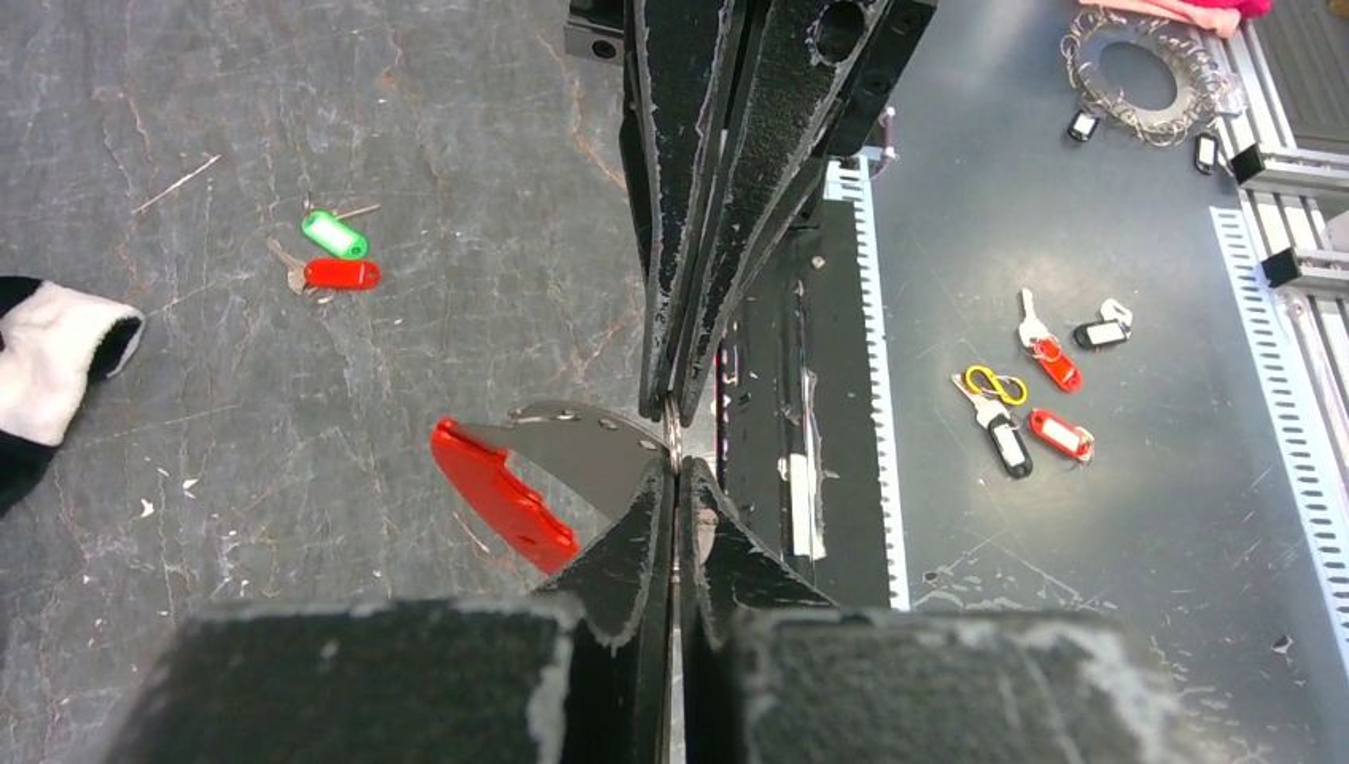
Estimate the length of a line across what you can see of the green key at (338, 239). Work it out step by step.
Physical size ≈ 5.0 cm
Edges: (305, 216), (363, 256)
Apparent size = √((363 − 305)² + (256 − 216)²) = 70 px
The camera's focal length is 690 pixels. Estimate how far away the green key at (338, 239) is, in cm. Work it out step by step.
Depth = focal length × physical size ÷ apparent size = 690 × 5.0 ÷ 70 = 49.3 cm
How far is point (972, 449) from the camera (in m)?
0.508
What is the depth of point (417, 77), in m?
0.544
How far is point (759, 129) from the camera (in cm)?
11.8
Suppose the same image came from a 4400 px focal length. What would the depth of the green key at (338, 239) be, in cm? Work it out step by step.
Depth = focal length × physical size ÷ apparent size = 4400 × 5.0 ÷ 70 = 314.3 cm
